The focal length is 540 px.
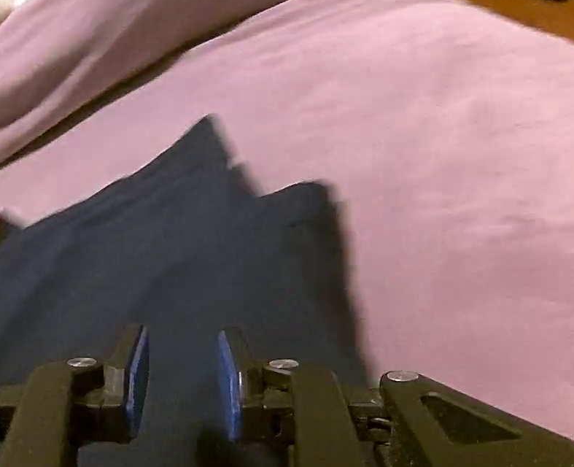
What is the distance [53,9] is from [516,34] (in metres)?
0.563

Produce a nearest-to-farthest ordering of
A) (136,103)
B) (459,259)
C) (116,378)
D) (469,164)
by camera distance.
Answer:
(116,378), (459,259), (469,164), (136,103)

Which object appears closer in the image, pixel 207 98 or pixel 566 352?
pixel 566 352

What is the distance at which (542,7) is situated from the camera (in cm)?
147.4

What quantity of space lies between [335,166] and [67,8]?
1.531 ft

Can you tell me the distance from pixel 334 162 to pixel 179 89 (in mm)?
284

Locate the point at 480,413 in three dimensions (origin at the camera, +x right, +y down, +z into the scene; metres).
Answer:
(0.032, 0.029, 0.082)

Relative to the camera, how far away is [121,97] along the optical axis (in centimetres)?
65.1

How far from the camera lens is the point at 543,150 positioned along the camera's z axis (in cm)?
30.0

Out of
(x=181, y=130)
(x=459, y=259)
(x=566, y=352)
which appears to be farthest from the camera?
(x=181, y=130)

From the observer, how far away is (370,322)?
0.262m

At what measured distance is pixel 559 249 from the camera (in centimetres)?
24.1

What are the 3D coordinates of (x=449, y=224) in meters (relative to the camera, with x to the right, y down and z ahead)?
(0.088, -0.004, 0.284)

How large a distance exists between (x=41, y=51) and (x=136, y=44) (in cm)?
12.7

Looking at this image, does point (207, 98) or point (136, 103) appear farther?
point (136, 103)

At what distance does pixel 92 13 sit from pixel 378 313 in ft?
1.805

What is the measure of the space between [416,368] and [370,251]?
0.270ft

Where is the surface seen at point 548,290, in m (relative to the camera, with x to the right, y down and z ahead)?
(0.121, 0.027, 0.230)

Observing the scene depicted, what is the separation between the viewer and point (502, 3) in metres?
1.571

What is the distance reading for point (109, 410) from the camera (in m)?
0.089

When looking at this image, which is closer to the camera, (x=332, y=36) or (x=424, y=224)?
(x=424, y=224)

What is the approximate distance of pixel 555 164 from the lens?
28.5 centimetres

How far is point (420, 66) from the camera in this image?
0.431 m
